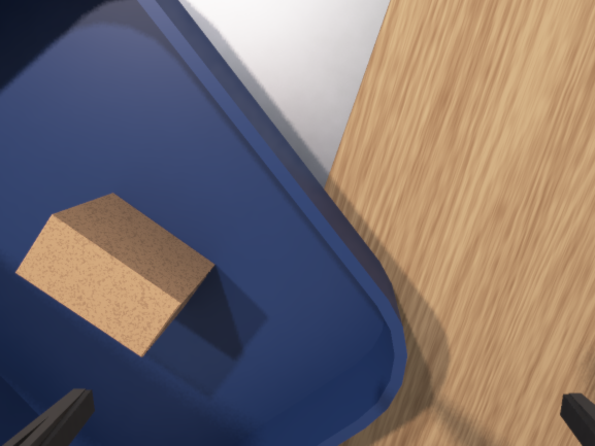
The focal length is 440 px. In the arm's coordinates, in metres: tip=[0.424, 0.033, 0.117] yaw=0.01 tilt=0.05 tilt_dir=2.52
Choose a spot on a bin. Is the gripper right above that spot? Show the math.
Bin: at (204, 184)
Spot straight below the gripper: (337, 249)
Error right in the picture ≈ -0.079 m
Error up in the picture ≈ 0.021 m
Picture right, in the arm's axes = (cos(yaw), sin(yaw)) = (cos(0.01), sin(0.01)) = (1.000, 0.010)
Picture up, in the arm's axes = (-sin(yaw), cos(yaw)) = (-0.010, 1.000)
Move = error right × picture right + error up × picture up = -0.079 × (1.000, 0.010) + 0.021 × (-0.010, 1.000) = (-0.079, 0.020) m
Goal = tip + move = (0.424, 0.033) + (-0.079, 0.020) = (0.345, 0.053) m
Distance to move = √((-0.079)² + 0.020²) = 0.081 m
Lined up (within 0.02 m)? 0.081 ≥ 0.02, so no
